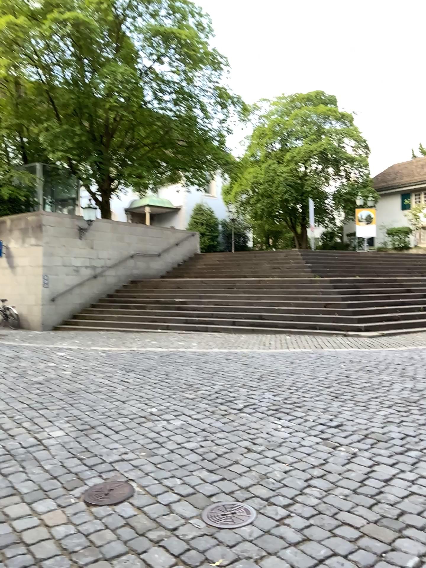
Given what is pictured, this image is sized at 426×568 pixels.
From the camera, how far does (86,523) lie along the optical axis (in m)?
2.57

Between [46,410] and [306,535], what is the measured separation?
121 inches

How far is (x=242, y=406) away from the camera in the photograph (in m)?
4.74

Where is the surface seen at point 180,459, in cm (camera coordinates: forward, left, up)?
(341, 25, -127)

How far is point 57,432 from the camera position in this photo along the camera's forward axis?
13.2 feet

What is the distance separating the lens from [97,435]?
3949 millimetres

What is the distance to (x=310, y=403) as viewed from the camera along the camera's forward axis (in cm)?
472

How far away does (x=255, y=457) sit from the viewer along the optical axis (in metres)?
3.42

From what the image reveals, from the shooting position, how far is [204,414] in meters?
4.48

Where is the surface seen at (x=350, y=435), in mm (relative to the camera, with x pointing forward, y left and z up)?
(3812, -1100, -1228)

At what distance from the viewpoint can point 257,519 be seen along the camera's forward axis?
8.41 ft

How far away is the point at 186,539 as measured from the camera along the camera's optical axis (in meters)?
2.39

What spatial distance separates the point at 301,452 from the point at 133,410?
1834 mm

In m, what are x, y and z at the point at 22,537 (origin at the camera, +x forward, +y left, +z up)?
(2.46, 1.00, -1.32)
